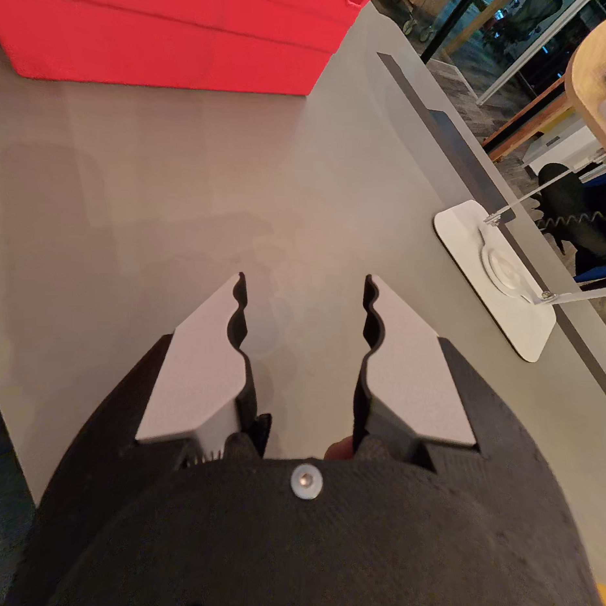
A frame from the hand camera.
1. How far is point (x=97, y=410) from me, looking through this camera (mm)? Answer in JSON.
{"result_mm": 66}
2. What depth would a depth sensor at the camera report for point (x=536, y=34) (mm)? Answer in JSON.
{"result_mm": 4175}
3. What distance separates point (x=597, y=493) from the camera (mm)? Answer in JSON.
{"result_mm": 294}
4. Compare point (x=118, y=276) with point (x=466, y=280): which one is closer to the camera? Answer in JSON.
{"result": "point (x=118, y=276)"}
